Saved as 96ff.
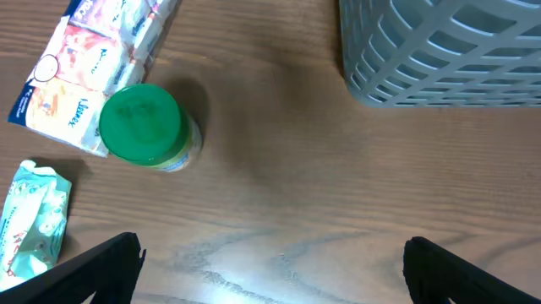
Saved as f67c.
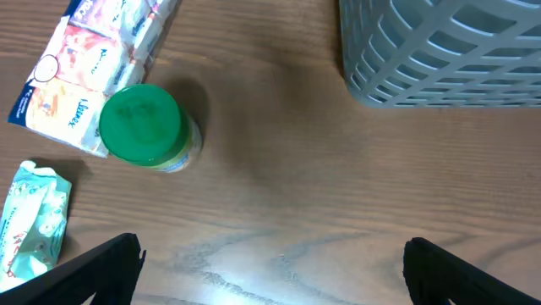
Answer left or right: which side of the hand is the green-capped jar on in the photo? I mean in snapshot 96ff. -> Left.
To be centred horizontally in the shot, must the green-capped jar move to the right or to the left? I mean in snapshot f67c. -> Right.
